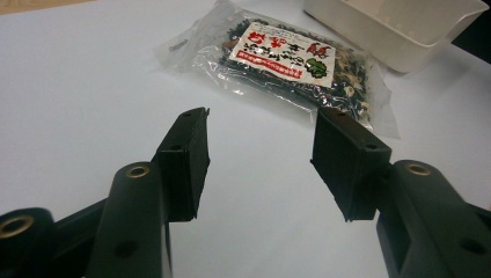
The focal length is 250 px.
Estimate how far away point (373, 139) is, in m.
0.083
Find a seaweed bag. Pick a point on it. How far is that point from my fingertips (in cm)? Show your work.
Where the fingertips would meet: at (256, 128), depth ≈ 10.8 cm
Seaweed bag: at (256, 53), depth ≈ 30.1 cm
Ahead = object depth - fingertip depth = 30.1 - 10.8 = 19.3 cm
Right of the fingertips ≈ 0.8 cm
Down from the fingertips ≈ -9.8 cm
Distance = √(ahead² + right² + down²) = √(19.3² + 0.8² + (-9.8)²) = 21.7 cm
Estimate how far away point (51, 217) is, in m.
0.061
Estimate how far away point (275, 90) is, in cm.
27.3
